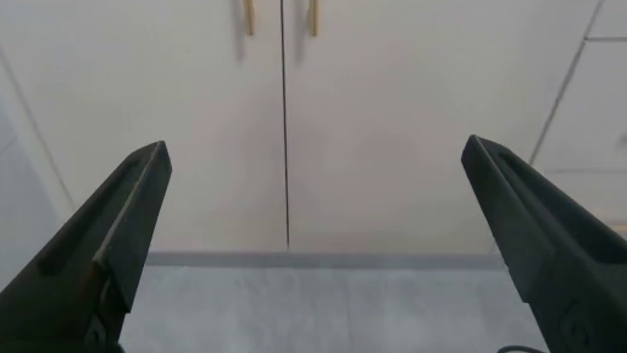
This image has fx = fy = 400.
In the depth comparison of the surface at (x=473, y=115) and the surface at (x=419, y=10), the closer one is the surface at (x=419, y=10).
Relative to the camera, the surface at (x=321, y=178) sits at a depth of 0.699 m.
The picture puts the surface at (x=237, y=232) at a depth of 0.785 m.
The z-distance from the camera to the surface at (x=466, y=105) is 0.611 m.
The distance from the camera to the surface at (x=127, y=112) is 0.597 m.
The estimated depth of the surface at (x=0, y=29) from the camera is 0.507 m.
